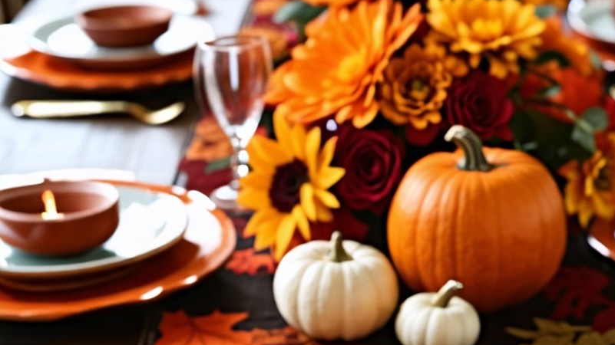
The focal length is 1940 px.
**Question:** What distance is the brown ceramic bowl at (124, 24) from the camera at in m?
**Answer:** The camera is separated from the brown ceramic bowl at (124, 24) by 2.56 meters.

**Question:** Tell me the distance from the viewpoint to the wine glass at (234, 94). I need it in m.
**Answer:** In camera coordinates, the wine glass at (234, 94) has a depth of 2.14 meters.

**Question:** Find the distance between the white plate at (97, 56) and the brown ceramic bowl at (124, 24). I need it in m.
**Answer:** The real-world distance between the white plate at (97, 56) and the brown ceramic bowl at (124, 24) is approximately 0.07 meters.

**Question:** Please report the distance between the lens and the white plate at (97, 56). I need it in m.
**Answer:** Along the camera's viewing axis, the white plate at (97, 56) is 2.53 meters out.

**Question:** Give the 3D distance separating the wine glass at (234, 94) and pixel (487, 217). I need it in m.
**Answer:** The distance of the wine glass at (234, 94) from pixel (487, 217) is about 0.38 meters.

**Question:** In terms of depth, which comes first from the camera: pixel (439, 320) or pixel (114, 152)?
**Answer:** The nearer to the camera, of pixel (439, 320) and pixel (114, 152), is pixel (439, 320).

